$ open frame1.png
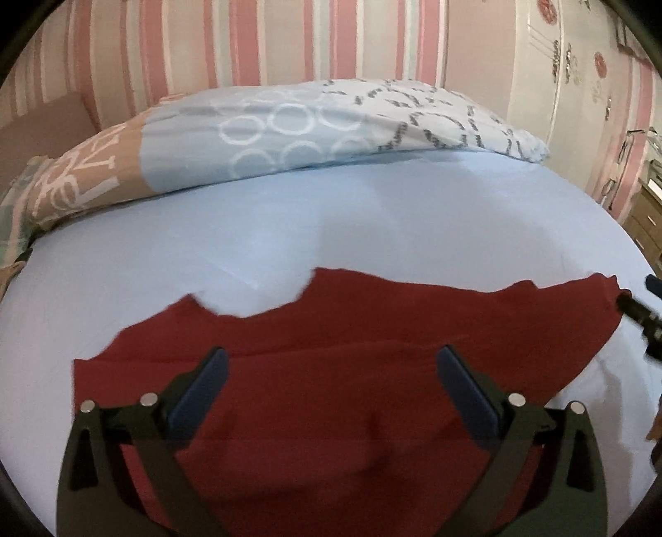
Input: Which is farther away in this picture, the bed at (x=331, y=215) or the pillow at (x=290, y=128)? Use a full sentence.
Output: Of the bed at (x=331, y=215) and the pillow at (x=290, y=128), the one with the larger depth is the pillow.
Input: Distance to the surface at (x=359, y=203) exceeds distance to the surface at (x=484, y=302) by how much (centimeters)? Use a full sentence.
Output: The depth gap between the surface at (x=484, y=302) and the farther surface at (x=359, y=203) is 15.0 centimetres.
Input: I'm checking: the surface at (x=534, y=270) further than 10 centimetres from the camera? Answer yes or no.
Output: yes
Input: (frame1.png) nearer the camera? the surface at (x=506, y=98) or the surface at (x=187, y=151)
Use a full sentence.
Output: Of the surface at (x=506, y=98) and the surface at (x=187, y=151), the lower depth value goes to the surface at (x=187, y=151).
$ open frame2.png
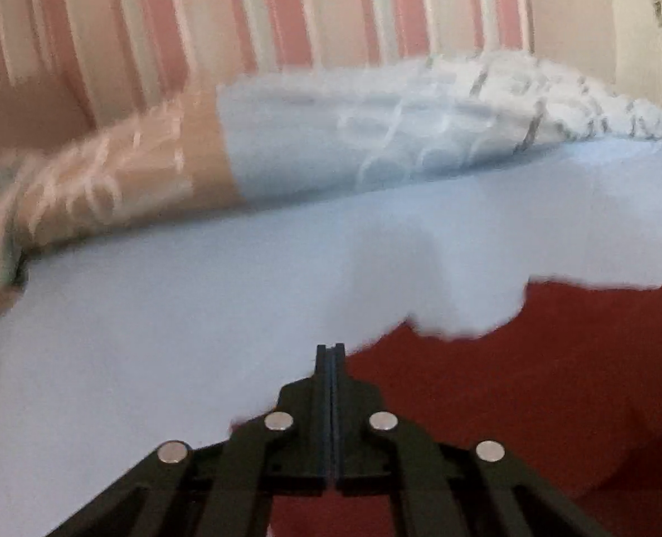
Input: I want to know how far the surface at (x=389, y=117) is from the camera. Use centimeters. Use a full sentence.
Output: The estimated depth of the surface at (x=389, y=117) from the camera is 53.2 centimetres.
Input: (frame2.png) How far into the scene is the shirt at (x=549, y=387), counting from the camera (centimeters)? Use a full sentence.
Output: The range from the camera to the shirt at (x=549, y=387) is 21.6 centimetres.
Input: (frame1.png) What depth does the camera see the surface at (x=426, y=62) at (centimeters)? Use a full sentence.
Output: From where the picture was taken, the surface at (x=426, y=62) is about 107.0 centimetres away.
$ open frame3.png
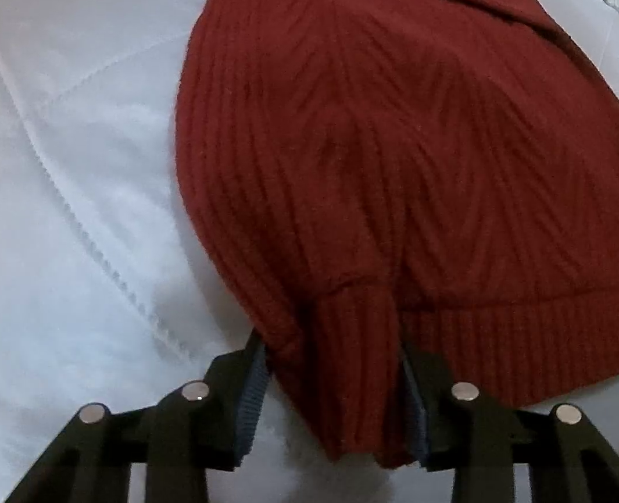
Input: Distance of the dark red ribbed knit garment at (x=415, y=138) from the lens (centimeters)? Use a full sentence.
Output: The z-distance from the camera to the dark red ribbed knit garment at (x=415, y=138) is 14.9 centimetres.
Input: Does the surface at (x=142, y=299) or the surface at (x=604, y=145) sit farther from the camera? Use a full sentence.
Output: Ranking the surface at (x=142, y=299) and the surface at (x=604, y=145) by depth, the farther comes out as the surface at (x=604, y=145).
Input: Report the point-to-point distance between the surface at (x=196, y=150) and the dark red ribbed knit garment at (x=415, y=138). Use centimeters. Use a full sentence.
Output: A string stretched from the surface at (x=196, y=150) to the dark red ribbed knit garment at (x=415, y=138) would measure 9.4 centimetres.
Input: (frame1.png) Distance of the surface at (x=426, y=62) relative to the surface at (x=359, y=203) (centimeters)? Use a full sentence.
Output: The straight-line distance between the surface at (x=359, y=203) and the surface at (x=426, y=62) is 145.3 centimetres.
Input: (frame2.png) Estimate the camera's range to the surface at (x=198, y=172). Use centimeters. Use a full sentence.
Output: The range from the camera to the surface at (x=198, y=172) is 52.2 centimetres.
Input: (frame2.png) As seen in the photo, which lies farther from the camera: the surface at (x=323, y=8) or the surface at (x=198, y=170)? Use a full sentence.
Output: For the surface at (x=323, y=8) versus the surface at (x=198, y=170), the deeper object is the surface at (x=323, y=8).
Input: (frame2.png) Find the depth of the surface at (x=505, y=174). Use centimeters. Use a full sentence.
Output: Judging by eye, the surface at (x=505, y=174) is 54.1 centimetres from the camera.
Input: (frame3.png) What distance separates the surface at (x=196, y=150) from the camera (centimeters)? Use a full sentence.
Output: The distance between the camera and the surface at (x=196, y=150) comes out to 13.1 centimetres.
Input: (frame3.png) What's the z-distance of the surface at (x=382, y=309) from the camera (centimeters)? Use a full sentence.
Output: The surface at (x=382, y=309) has a depth from the camera of 10.5 centimetres.
